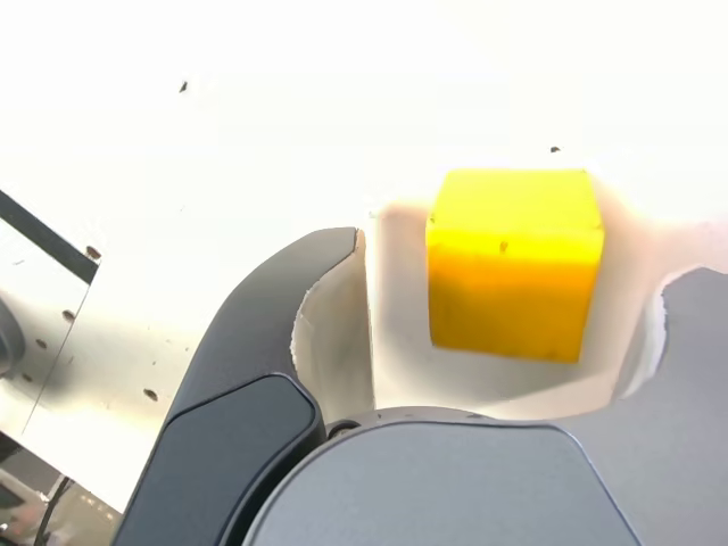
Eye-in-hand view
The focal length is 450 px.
estimated 3D distance, the yellow cube at x=515, y=266 to pixel x=188, y=428:
7.6 centimetres.
viewer distance to the yellow cube at x=515, y=266:
10.2 centimetres.
distance from camera to pixel x=188, y=428:
6.7 centimetres.
nearest to cam (pixel x=354, y=39|the tabletop at x=284, y=148):
Pixel x=354, y=39.
pixel x=105, y=257 camera distance:
21.5 centimetres.
straight-line distance pixel x=168, y=474 to the tabletop at x=284, y=148:
11.6 centimetres.
pixel x=168, y=474 z distance from camera:
6.1 centimetres.
nearer of pixel x=282, y=358 and pixel x=378, y=311:
Pixel x=282, y=358.
